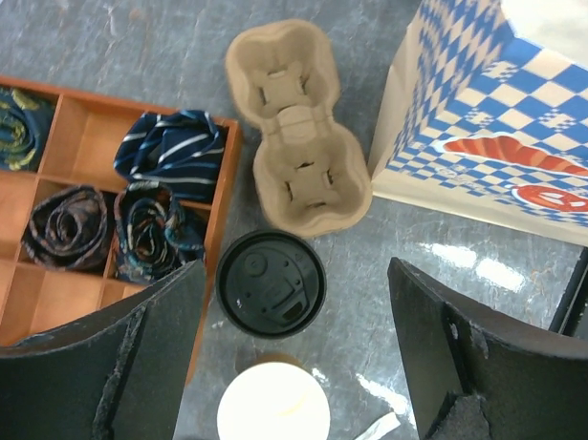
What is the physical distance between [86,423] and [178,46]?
43.1cm

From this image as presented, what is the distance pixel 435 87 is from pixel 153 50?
0.337 meters

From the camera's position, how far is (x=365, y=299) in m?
0.394

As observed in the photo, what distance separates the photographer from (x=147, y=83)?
1.363 ft

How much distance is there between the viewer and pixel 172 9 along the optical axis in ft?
1.394

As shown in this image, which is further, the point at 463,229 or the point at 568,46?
the point at 463,229

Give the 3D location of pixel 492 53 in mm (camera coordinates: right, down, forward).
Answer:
(78, -65, 144)

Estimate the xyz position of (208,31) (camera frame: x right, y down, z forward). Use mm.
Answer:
(-96, -214, 423)

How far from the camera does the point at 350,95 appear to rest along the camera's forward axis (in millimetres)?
417

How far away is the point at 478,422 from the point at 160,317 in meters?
0.081

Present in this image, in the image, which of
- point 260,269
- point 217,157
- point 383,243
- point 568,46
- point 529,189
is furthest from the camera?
point 383,243

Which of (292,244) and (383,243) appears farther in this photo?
(383,243)

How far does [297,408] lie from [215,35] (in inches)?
15.39

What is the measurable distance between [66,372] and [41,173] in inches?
14.14

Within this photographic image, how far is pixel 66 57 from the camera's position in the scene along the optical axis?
417 mm

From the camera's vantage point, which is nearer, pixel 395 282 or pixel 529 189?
pixel 395 282

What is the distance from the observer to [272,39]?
371 mm

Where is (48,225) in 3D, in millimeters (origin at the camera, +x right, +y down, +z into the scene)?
(-215, 5, 328)

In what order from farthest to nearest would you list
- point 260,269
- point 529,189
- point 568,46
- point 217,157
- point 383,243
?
point 383,243, point 217,157, point 260,269, point 529,189, point 568,46

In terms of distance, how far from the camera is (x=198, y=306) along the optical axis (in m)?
0.144

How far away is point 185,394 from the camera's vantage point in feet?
1.251

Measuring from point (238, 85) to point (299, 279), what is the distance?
19.8cm

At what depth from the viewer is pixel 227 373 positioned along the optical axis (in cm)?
38.4
